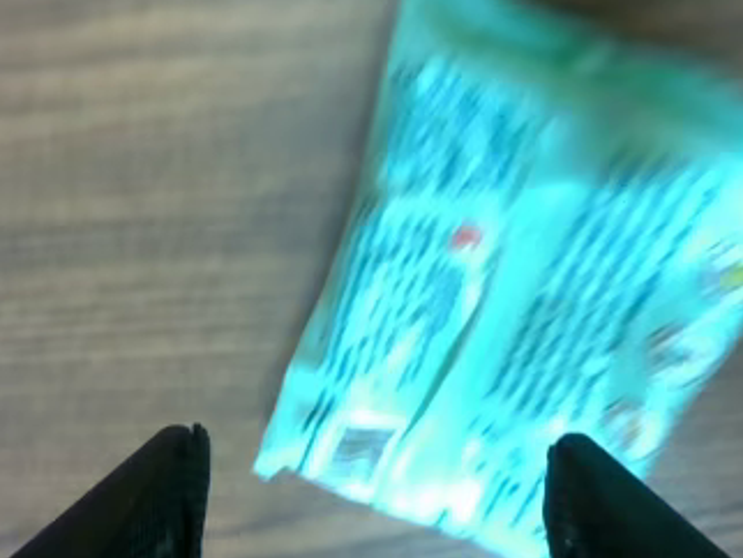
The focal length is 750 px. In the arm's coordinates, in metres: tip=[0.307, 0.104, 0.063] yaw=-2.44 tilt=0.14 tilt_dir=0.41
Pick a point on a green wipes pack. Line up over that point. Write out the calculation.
Green wipes pack: pixel (589, 194)
Where the gripper would land: (417, 279)
Error right in the picture ≈ 0.030 m
Error up in the picture ≈ 0.020 m
Picture right, in the arm's axes = (cos(yaw), sin(yaw)) = (cos(-2.44), sin(-2.44)) = (-0.764, -0.645)
Picture up, in the arm's axes = (-sin(yaw), cos(yaw)) = (0.645, -0.764)
Move = error right × picture right + error up × picture up = 0.030 × (-0.764, -0.645) + 0.020 × (0.645, -0.764) = (-0.010, -0.035) m
Target = tip + move = (0.307, 0.104) + (-0.010, -0.035) = (0.297, 0.069) m
Distance to move = √((-0.010)² + (-0.035)²) = 0.036 m
Already lined up (within 0.02 m)? 0.036 ≥ 0.02, so no
